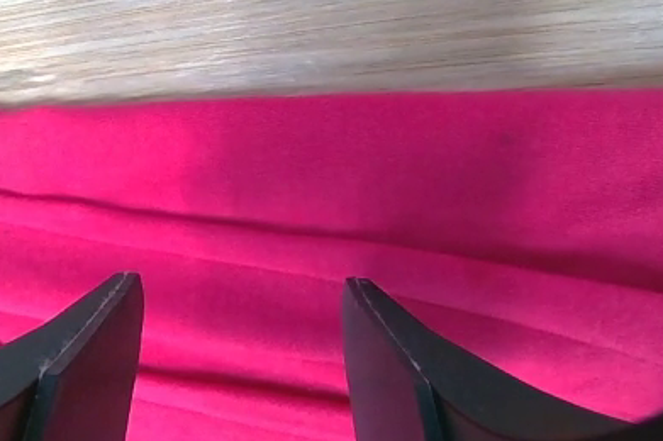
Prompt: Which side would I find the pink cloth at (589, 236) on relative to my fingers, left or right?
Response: right

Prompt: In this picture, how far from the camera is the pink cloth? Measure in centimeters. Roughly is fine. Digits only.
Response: 14

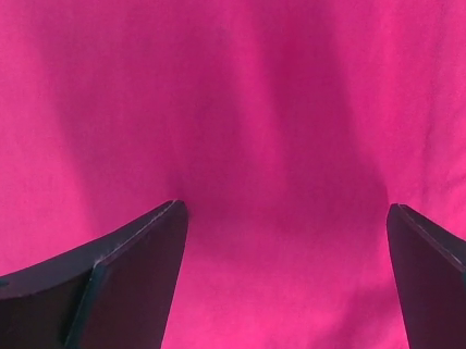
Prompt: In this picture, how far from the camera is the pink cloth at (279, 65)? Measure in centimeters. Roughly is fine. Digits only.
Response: 14

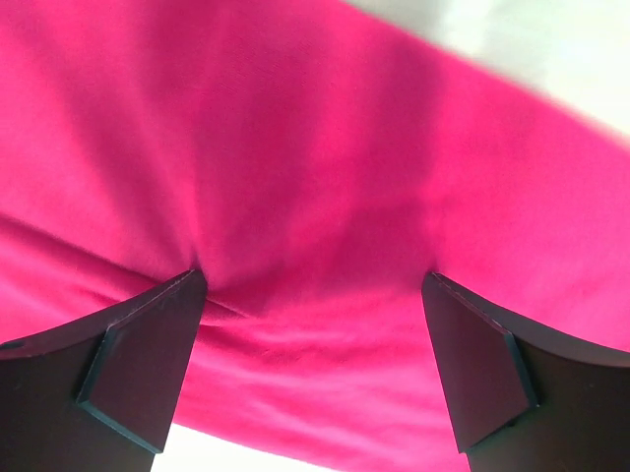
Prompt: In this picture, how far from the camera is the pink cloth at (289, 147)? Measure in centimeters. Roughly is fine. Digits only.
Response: 13

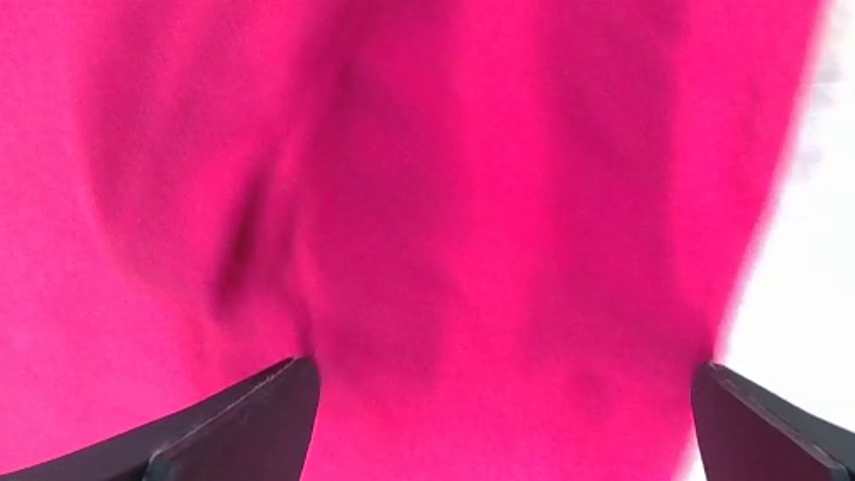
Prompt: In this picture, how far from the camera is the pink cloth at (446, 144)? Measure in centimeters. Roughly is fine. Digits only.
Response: 13

